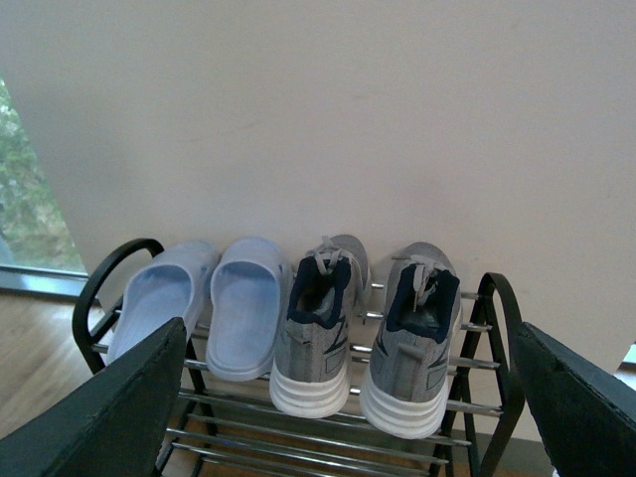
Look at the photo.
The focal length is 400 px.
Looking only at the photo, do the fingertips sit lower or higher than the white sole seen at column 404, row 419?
The fingertips are higher in the photo.

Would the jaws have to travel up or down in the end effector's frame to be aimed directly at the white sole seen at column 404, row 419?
Go down.

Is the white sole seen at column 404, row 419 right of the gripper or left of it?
Right, no doubt.

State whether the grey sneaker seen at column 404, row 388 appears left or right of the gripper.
right

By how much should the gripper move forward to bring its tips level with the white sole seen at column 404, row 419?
Roughly 159mm ahead of the tips.

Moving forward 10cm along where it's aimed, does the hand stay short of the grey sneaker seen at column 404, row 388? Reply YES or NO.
YES

